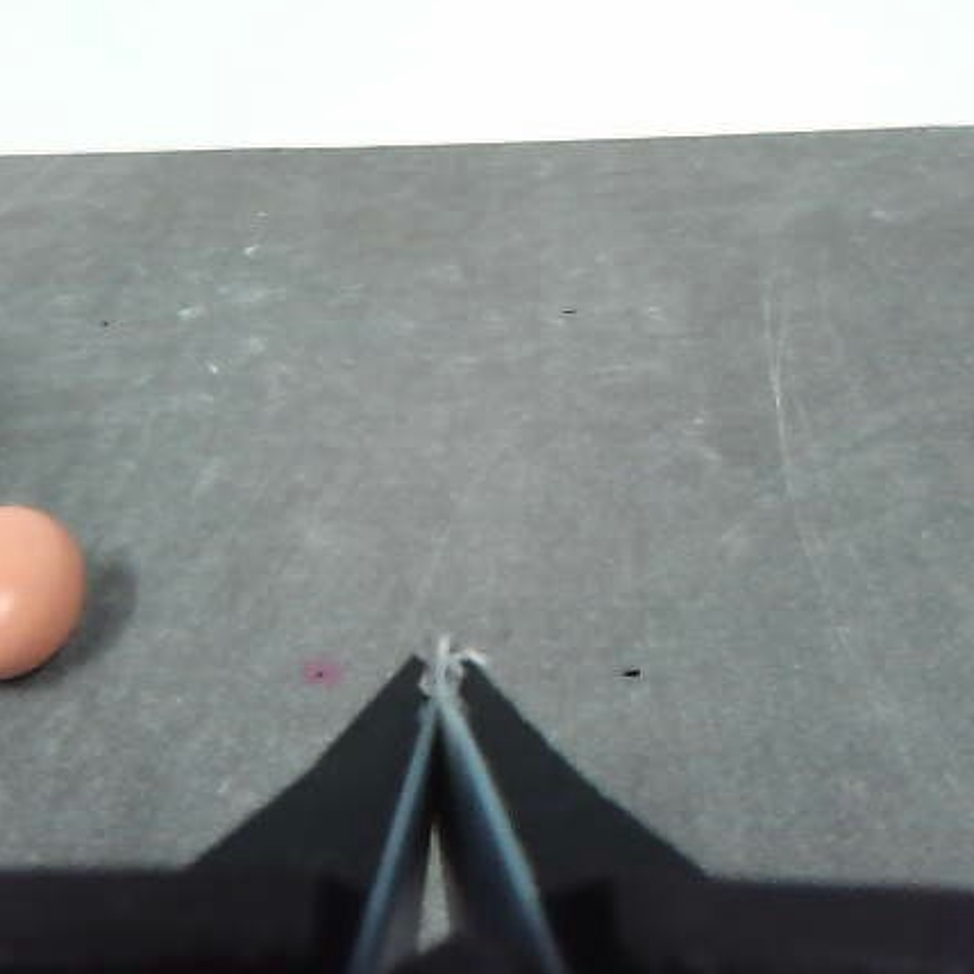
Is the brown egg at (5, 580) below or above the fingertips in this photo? The brown egg at (5, 580) appears above the fingertips in the photo.
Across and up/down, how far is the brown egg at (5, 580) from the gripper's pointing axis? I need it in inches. Move 4.8 in left and 2.1 in down.
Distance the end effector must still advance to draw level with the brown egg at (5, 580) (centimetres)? 14.7 cm ahead.
